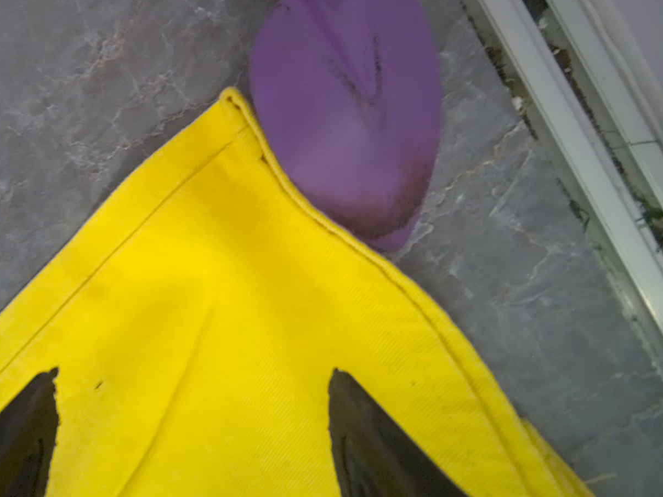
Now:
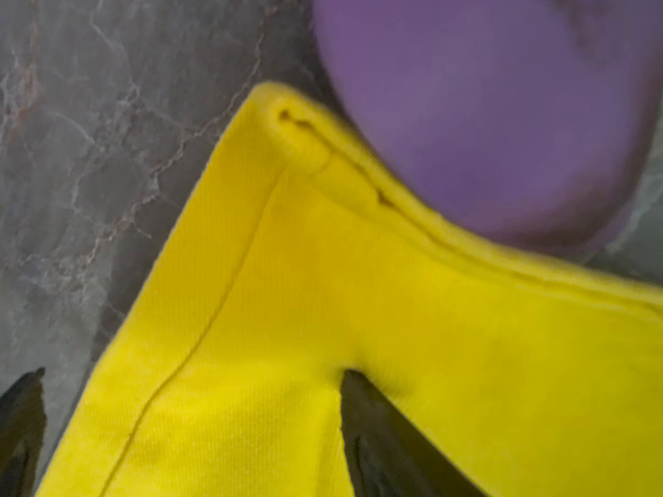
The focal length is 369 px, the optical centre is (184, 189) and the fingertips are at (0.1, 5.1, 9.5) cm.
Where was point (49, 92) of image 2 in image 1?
[125, 56]
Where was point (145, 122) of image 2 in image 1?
[169, 91]
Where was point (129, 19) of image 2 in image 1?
[180, 36]
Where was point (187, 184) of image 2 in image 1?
[176, 130]
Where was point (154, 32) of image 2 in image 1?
[190, 47]
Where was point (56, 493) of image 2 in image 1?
[25, 305]
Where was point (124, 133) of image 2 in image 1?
[156, 92]
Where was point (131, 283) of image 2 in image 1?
[123, 175]
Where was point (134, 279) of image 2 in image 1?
[129, 178]
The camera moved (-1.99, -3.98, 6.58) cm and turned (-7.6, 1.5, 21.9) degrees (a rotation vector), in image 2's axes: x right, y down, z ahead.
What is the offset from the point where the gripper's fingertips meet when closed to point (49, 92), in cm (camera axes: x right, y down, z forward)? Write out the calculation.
Same point in image 1: (125, 56)
Lens distortion: small, but non-square pixels can throw off triangulation
Estimated depth ≈ 9.3 cm
Right of the camera = (x - centre x) · depth / focal length = (49 - 184) · 9.3 / 369 = -3.4 cm
Down from the camera = (y - centre y) · depth / focal length = (92 - 189) · 9.3 / 369 = -2.4 cm
From the fingertips = (right, down, depth) - fingertips = (-3.4, -2.4, 9.3) - (0.1, 5.1, 9.5) = (-3.5, -7.5, -0.2) cm
Would closing now pinch that exact spot? no
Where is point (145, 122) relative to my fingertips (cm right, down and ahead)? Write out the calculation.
Same point in image 1: (169, 91)
Lens distortion: small, but non-square pixels can throw off triangulation
Estimated depth ≈ 9.2 cm
Right of the camera = (x - centre x) · depth / focal length = (145 - 184) · 9.2 / 369 = -1.0 cm
Down from the camera = (y - centre y) · depth / focal length = (122 - 189) · 9.2 / 369 = -1.7 cm
From the fingertips = (right, down, depth) - fingertips = (-1.0, -1.7, 9.2) - (0.1, 5.1, 9.5) = (-1.1, -6.8, -0.3) cm
Would closing now pinch that exact spot? no
